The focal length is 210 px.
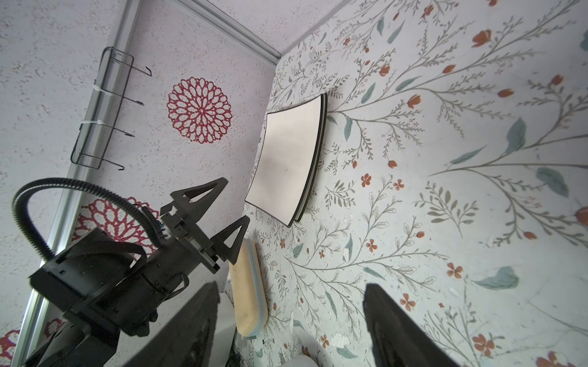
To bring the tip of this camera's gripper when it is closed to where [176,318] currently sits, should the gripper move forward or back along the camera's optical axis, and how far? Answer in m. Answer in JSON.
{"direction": "back", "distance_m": 0.024}

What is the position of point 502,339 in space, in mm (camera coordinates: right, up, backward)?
(156, -112, -152)

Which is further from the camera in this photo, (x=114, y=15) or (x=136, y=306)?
(x=114, y=15)

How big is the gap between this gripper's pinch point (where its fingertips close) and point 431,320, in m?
0.174

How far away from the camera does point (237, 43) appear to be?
2.040 ft

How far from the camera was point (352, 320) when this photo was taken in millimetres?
249

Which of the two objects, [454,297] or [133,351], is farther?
[133,351]

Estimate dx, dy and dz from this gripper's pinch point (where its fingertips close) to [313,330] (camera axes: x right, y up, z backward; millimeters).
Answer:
(31, -153, -200)

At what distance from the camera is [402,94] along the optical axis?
0.262 meters

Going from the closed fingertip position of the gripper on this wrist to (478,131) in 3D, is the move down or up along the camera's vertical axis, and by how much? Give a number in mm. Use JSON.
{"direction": "up", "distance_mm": 92}

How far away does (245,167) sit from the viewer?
667 millimetres

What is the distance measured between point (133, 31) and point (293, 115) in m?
0.432

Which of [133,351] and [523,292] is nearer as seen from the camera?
[523,292]

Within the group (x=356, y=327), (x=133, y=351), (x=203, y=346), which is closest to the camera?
(x=203, y=346)

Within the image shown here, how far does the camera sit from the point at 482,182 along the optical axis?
0.180 metres

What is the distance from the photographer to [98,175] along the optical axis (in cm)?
46.4

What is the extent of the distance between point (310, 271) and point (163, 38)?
24.47 inches

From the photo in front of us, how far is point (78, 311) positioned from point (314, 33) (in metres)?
0.603

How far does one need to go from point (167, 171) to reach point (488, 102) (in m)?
0.625

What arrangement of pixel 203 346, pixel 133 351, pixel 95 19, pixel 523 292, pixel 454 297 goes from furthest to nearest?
pixel 133 351, pixel 95 19, pixel 454 297, pixel 523 292, pixel 203 346

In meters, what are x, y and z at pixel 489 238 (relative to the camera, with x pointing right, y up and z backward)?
(0.162, -0.046, -0.169)

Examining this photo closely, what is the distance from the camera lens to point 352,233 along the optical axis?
10.92 inches

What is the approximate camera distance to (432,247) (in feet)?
0.654

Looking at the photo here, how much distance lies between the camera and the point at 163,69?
52.4 cm

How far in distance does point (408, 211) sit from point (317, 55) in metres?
0.374

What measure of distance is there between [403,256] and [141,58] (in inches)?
25.91

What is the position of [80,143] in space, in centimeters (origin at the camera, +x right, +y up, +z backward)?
(-44.2, 7.0, -42.8)
